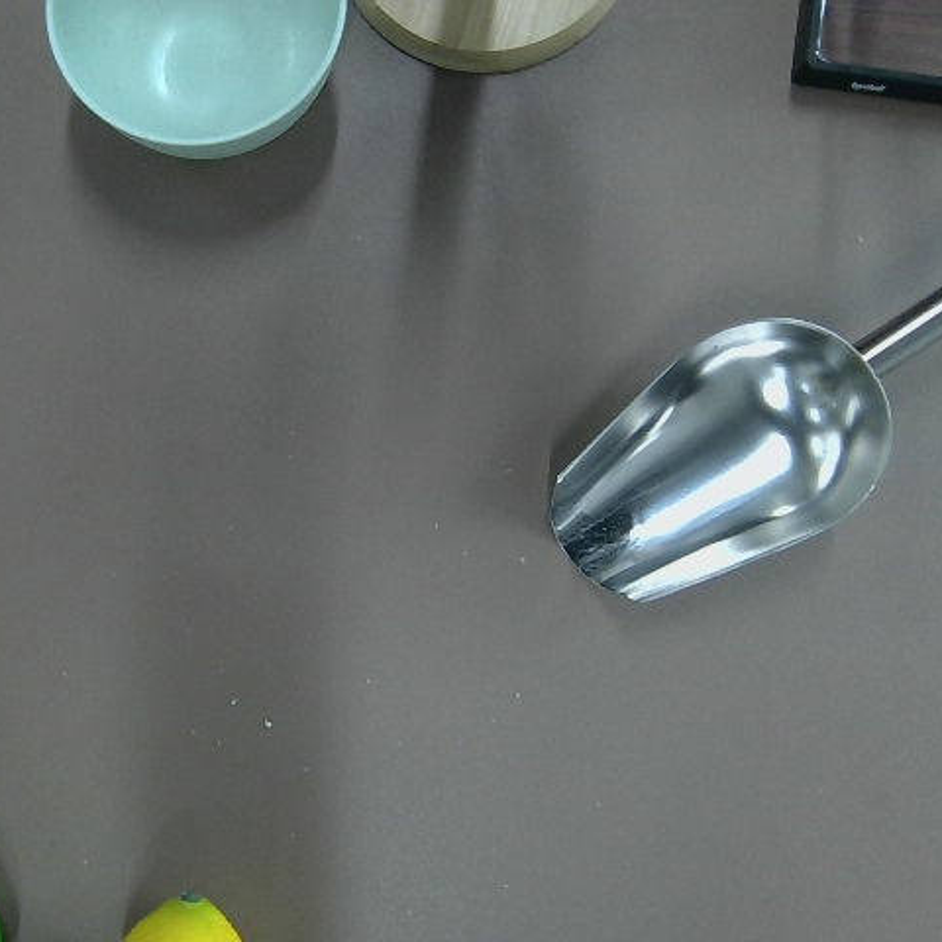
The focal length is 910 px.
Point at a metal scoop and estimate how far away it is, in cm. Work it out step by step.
Pixel: (754, 442)
Endpoints: (736, 326), (820, 531)
Span in the image = √((820 - 736)² + (531 - 326)²) = 222 px
Actual span ≈ 9.8 cm
Distance from the camera = focal length · actual span / span in the image = 910 · 9.8 / 222 = 40.2 cm
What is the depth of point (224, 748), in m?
0.430
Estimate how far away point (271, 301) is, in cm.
44.8
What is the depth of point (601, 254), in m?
0.444
